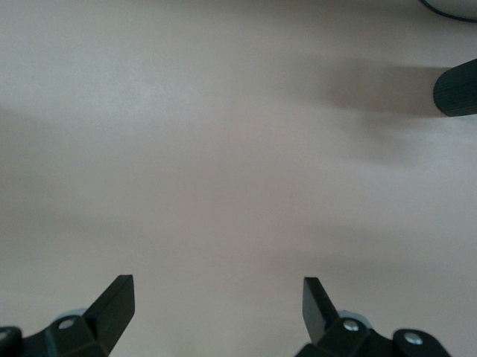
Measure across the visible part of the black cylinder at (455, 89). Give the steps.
True size ≈ 8.8 cm
Endpoints: (455, 67), (455, 116)
Apparent size = 116 − 67 = 49 px
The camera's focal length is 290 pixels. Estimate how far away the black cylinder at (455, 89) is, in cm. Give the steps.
Distance from the camera = focal length × true size / apparent size = 290 × 8.8 / 49 = 52.1 cm
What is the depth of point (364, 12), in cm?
54.6
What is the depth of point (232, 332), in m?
0.64
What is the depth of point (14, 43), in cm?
57.1
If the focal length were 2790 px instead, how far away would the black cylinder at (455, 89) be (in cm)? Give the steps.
Distance from the camera = focal length × true size / apparent size = 2790 × 8.8 / 49 = 501.1 cm
